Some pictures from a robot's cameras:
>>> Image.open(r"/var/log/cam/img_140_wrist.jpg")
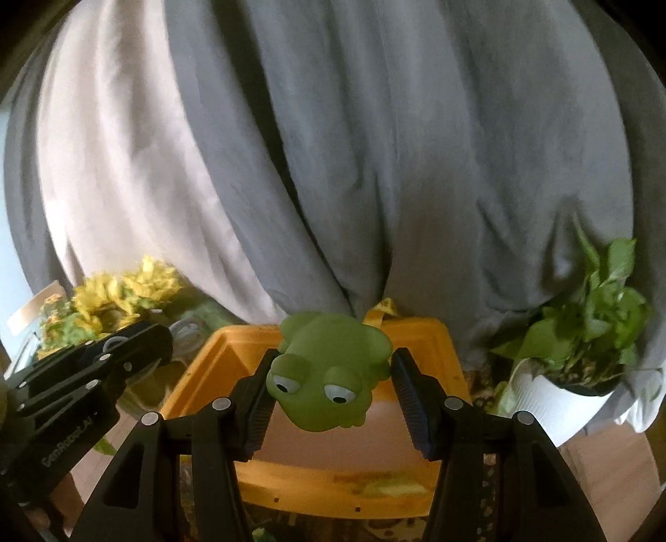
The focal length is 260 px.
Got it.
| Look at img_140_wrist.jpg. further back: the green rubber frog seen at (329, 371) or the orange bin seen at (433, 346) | orange bin |
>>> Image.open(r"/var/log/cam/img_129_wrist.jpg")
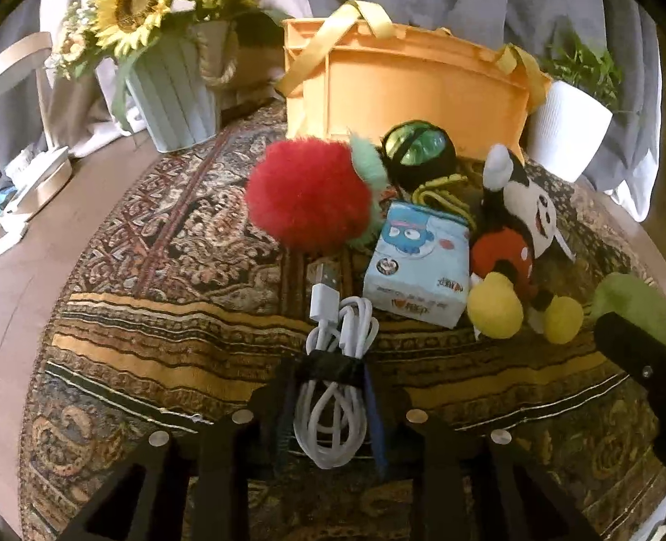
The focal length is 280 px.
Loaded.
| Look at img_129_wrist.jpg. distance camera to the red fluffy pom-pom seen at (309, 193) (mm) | 135 |
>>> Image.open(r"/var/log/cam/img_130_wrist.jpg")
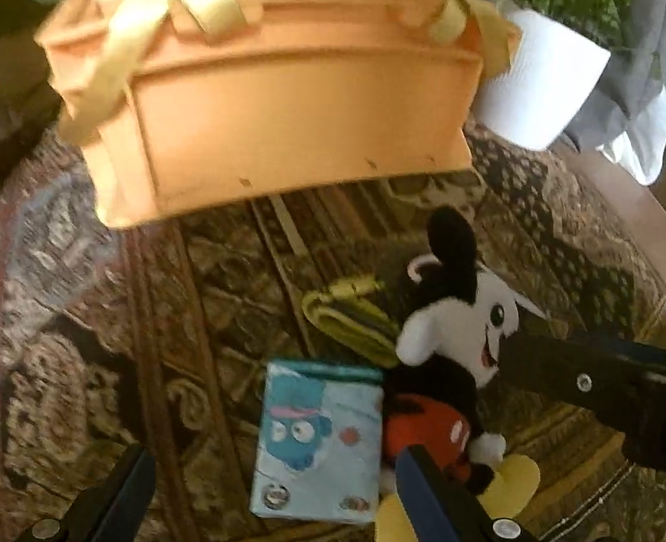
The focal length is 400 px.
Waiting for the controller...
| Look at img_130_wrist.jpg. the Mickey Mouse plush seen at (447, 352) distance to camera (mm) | 168 |
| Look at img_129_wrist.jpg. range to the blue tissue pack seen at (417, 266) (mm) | 135 |
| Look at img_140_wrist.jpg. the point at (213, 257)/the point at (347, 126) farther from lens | point at (213, 257) |
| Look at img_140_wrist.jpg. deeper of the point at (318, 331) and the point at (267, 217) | point at (267, 217) |
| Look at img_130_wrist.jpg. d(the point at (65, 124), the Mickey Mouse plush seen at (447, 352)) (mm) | 231 |
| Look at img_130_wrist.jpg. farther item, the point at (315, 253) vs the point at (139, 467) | point at (315, 253) |
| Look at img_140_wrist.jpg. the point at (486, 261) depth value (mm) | 327 |
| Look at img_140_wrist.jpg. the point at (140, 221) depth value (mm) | 291 |
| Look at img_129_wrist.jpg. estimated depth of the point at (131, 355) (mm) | 122 |
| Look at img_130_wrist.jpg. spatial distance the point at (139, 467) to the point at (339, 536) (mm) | 110 |
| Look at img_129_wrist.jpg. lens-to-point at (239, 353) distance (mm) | 129 |
